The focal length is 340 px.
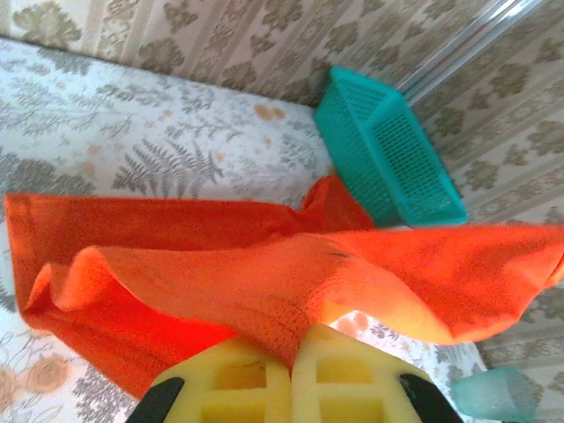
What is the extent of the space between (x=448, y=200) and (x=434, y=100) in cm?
24.5

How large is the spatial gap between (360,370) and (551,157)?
756 millimetres

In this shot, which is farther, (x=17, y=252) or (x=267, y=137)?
(x=267, y=137)

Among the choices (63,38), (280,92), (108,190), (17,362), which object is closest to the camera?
(17,362)

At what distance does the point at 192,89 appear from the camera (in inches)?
21.64

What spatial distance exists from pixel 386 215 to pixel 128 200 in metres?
0.408

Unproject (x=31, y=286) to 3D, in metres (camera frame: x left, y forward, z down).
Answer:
(0.221, 0.296, 0.065)

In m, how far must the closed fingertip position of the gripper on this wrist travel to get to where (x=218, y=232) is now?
0.356

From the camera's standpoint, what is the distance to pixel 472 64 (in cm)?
73.0

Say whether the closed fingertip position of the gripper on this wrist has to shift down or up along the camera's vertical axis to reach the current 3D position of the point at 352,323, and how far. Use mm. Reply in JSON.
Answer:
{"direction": "down", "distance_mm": 136}

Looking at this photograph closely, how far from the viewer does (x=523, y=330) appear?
26.69 inches

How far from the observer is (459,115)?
75.3 cm

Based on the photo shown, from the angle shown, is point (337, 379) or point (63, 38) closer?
point (337, 379)

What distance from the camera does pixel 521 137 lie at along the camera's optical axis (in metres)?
0.669

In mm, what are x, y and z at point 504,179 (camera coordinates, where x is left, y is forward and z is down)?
(-447, 693, -67)

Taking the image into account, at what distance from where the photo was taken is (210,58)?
1.786 feet

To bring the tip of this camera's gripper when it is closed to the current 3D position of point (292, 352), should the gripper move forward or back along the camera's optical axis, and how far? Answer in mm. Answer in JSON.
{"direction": "back", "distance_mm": 22}

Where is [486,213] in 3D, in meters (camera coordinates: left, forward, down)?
(-0.427, 0.720, 0.003)

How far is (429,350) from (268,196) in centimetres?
39.3

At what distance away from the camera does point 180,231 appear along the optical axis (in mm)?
408

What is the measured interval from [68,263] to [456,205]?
0.690m

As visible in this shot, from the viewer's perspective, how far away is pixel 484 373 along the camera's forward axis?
1.835 ft

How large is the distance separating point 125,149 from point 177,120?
0.102 m

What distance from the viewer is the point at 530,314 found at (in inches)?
26.29

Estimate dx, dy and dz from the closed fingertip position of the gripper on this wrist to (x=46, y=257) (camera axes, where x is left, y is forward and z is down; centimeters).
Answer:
(22.3, 22.1, 0.8)

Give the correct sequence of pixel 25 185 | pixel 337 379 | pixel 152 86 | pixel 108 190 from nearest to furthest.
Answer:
1. pixel 337 379
2. pixel 25 185
3. pixel 108 190
4. pixel 152 86

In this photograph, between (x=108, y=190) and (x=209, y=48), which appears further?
(x=209, y=48)
